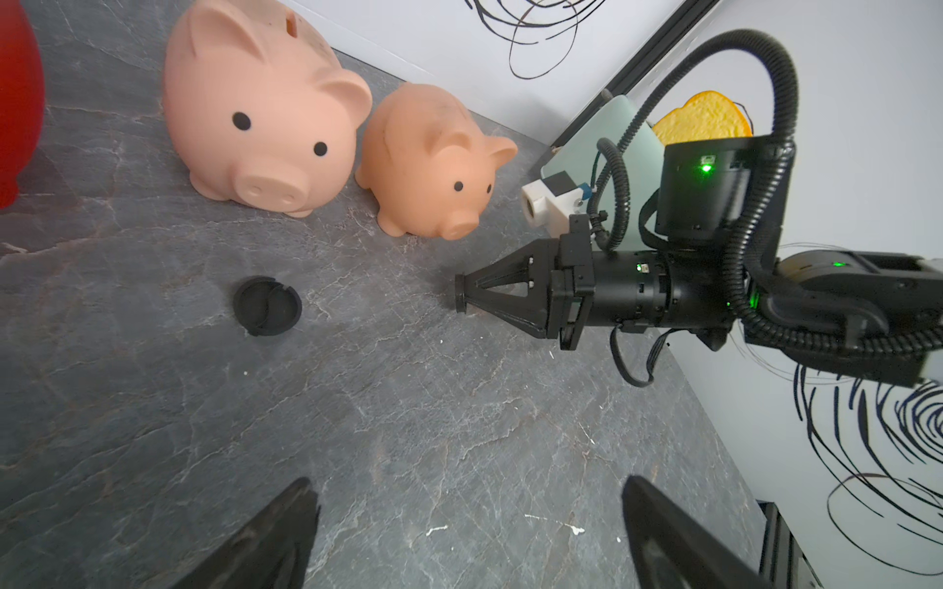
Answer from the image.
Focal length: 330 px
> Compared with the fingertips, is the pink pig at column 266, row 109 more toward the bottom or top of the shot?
top
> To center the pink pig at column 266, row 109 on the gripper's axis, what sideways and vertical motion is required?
left by 3.9 inches, then up by 3.6 inches
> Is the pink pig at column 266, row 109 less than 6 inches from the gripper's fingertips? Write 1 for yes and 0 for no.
0
